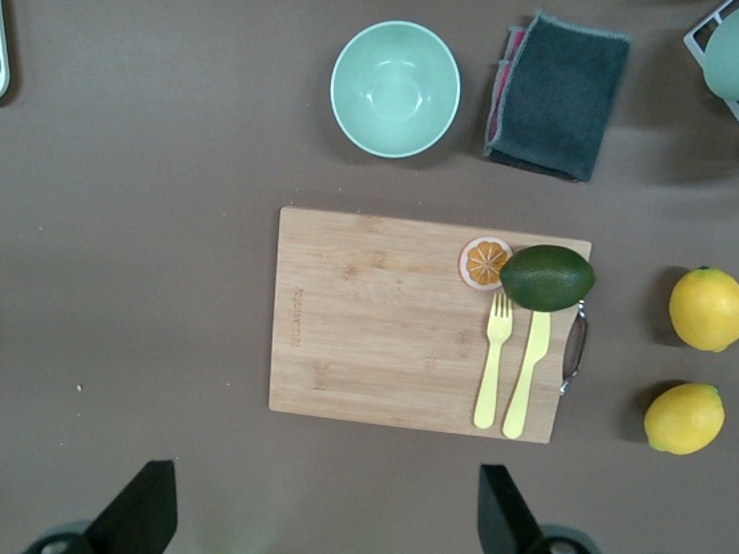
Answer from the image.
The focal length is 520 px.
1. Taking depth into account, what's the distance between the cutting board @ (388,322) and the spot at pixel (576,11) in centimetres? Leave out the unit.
36.2
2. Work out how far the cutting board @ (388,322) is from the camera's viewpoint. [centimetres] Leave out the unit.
56.6
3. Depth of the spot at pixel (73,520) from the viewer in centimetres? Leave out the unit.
66.8
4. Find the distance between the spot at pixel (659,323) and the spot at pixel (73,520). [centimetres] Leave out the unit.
77.1
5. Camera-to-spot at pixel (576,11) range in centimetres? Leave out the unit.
50.3
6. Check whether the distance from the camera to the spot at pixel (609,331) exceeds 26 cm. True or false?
true
